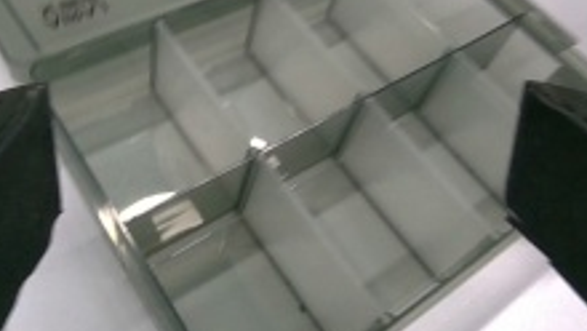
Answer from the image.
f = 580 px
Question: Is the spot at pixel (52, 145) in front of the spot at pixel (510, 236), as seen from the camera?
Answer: yes

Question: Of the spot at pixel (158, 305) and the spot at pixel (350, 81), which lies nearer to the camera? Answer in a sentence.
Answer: For the spot at pixel (158, 305) versus the spot at pixel (350, 81), closer to the camera is the spot at pixel (158, 305).

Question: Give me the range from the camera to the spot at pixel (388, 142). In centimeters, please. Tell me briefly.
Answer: The spot at pixel (388, 142) sits 20.7 centimeters from the camera.

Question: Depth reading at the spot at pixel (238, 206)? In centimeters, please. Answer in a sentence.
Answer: From the viewpoint of this photo, the spot at pixel (238, 206) is 21.3 centimeters away.

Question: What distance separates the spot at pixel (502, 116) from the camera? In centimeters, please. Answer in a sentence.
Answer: The spot at pixel (502, 116) lies at roughly 22.5 centimeters from the camera.

